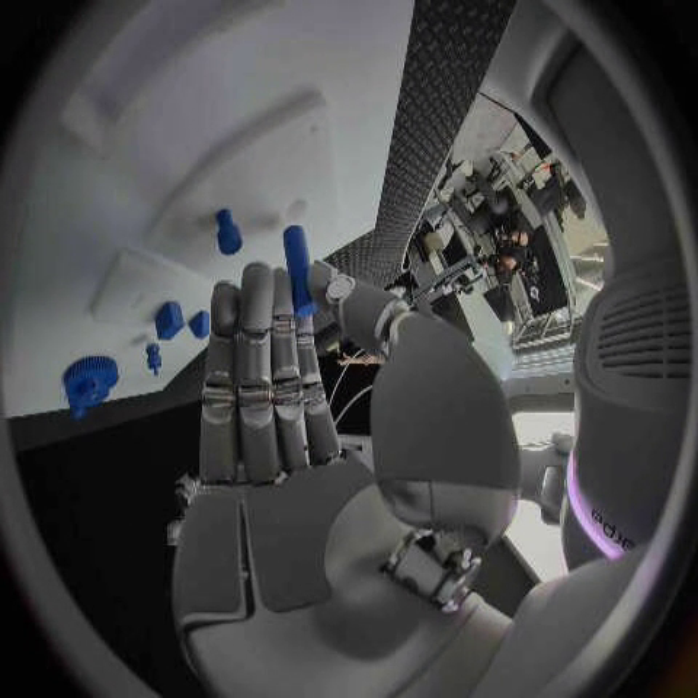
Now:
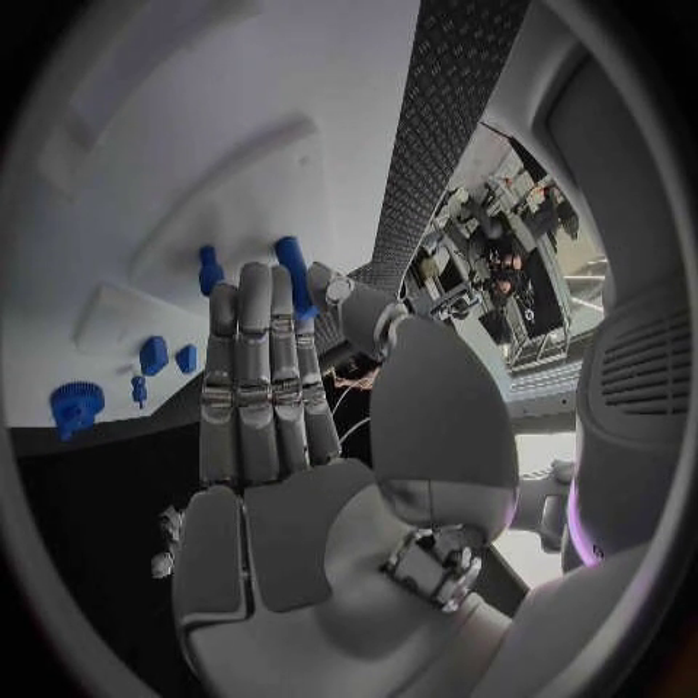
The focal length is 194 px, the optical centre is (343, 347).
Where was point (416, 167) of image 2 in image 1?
[417, 137]
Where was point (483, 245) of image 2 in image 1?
[488, 219]
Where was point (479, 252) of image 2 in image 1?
[484, 226]
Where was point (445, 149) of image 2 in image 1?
[445, 118]
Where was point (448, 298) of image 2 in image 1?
[452, 273]
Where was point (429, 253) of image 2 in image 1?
[433, 227]
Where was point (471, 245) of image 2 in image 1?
[476, 219]
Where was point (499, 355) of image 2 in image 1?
[503, 332]
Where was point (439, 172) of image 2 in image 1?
[439, 141]
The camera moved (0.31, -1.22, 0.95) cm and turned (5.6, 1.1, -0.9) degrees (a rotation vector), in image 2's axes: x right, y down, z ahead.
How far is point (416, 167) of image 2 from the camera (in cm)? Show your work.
Same point in image 1: (417, 137)
Lens distortion: too large to triangulate
Estimated depth ~ 12.4 cm
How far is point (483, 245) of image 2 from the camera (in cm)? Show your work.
Same point in image 1: (488, 219)
Lens distortion: too large to triangulate
Estimated depth ~ 182.5 cm
